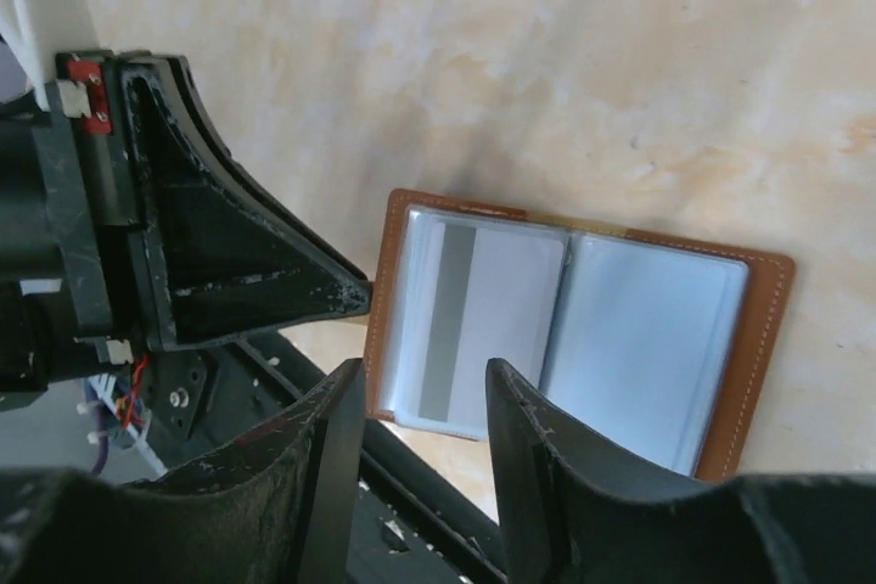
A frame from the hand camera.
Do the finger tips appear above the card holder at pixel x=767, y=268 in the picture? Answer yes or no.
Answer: No.
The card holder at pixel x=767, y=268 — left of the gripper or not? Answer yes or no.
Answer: No.
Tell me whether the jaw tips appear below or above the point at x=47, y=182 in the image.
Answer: Below.
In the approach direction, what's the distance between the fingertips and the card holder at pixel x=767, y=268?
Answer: 4.4 cm.
